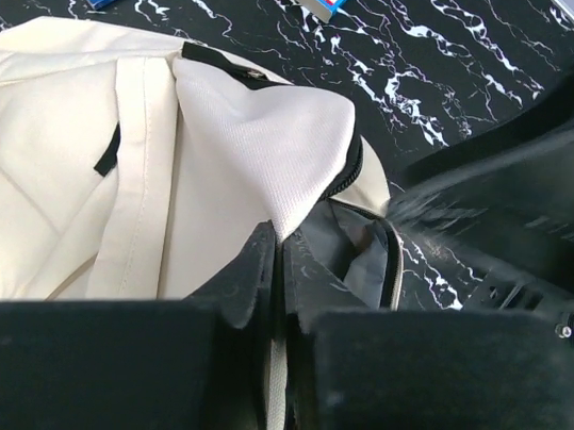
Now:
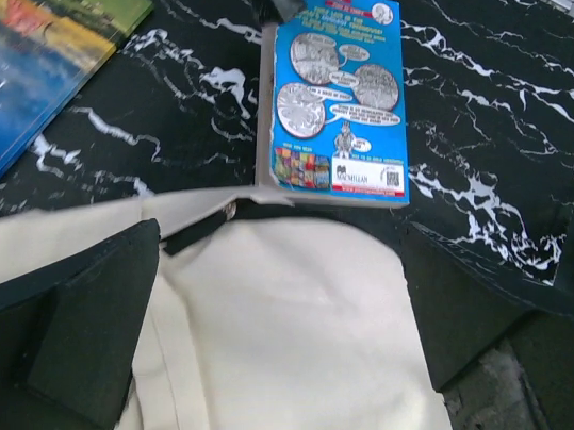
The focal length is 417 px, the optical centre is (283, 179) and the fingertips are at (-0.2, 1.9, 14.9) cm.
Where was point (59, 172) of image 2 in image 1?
[148, 18]
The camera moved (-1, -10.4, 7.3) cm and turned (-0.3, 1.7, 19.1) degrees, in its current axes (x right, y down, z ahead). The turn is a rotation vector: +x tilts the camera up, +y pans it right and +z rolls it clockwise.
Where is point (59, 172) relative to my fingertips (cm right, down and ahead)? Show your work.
Match in image 1: (148, 18)
Lens distortion: small
Without the rotation = (148, 18) rotated by (0.3, -1.7, -19.1) degrees = (88, 69)
Parallax in y = 69 - 172 = -103 px
Pixels from centre = 69 - 179 = -110 px
Depth = (focal length * move down - pixels from centre * move ahead) / parallax = (417 * (-10.4) - (-110) * 7.3) / (-103) = (-4336.8 - (-803)) / (-103) = -3533.8 / (-103) = 34.3 cm
Right of the camera: about -18.6 cm
Down from the camera: about -0.5 cm
Offset = (right, down, depth) - fingertips = (-18.6, -0.5, 34.3) - (-0.2, 1.9, 14.9) = (-18.4, -2.4, 19.4) cm
Between the fingers? no
